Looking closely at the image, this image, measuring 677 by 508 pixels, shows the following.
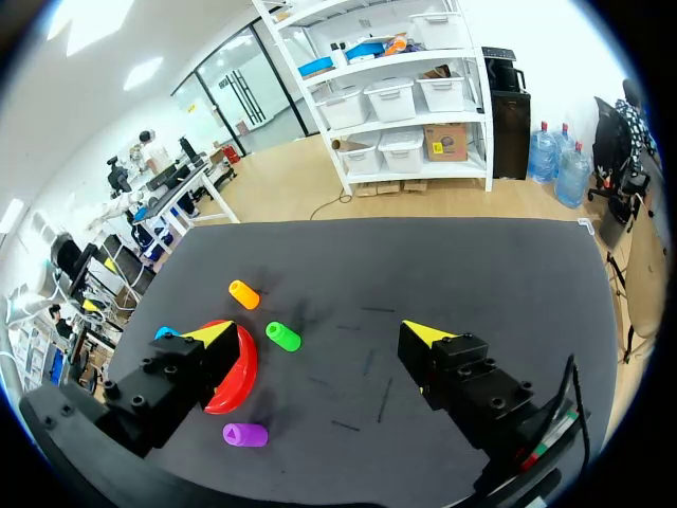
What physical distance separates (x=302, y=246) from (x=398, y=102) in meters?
1.11

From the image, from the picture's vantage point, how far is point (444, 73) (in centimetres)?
90.8

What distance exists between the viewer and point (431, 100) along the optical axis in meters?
0.99

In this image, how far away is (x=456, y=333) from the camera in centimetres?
22.3

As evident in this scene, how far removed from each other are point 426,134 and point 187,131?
473.5 cm

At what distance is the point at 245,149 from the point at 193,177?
2.82 metres

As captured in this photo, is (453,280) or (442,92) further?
(442,92)

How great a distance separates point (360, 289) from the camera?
32.4 cm

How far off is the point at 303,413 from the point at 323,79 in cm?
147.4

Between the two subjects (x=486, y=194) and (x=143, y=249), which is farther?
(x=143, y=249)

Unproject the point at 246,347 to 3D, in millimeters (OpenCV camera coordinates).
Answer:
(-119, 153, 301)

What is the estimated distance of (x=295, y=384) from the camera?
25.6 centimetres

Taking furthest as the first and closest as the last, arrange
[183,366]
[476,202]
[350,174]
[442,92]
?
[350,174]
[476,202]
[442,92]
[183,366]

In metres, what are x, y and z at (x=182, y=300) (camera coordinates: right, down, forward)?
(-0.369, 0.137, 0.481)

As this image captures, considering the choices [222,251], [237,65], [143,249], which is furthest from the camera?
[237,65]

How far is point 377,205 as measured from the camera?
1568 mm

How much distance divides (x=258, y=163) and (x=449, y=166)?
9.700 ft

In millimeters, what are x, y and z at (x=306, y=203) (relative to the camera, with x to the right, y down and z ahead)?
(-172, -383, 1952)

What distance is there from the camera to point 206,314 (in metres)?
0.41

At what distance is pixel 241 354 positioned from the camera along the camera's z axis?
29.3 centimetres

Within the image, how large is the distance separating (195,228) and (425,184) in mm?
1436

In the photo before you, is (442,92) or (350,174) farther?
(350,174)

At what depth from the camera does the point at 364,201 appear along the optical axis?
165.4 centimetres
